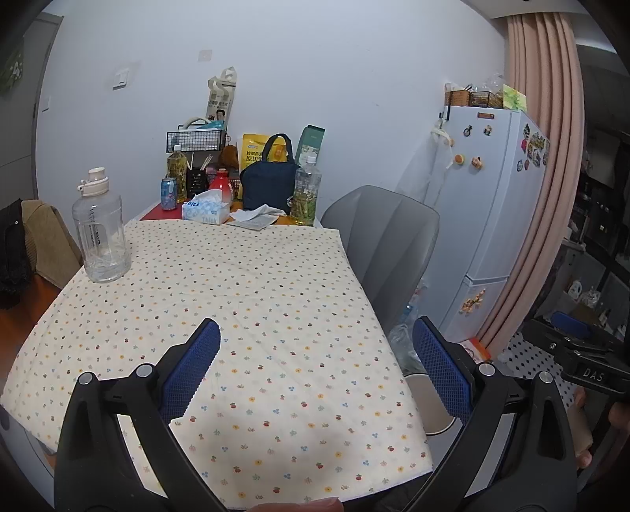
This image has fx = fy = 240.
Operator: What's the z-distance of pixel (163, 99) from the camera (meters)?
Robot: about 0.821 meters
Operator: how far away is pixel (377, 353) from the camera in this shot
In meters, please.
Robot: about 0.362 meters
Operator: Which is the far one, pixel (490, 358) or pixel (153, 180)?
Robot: pixel (490, 358)
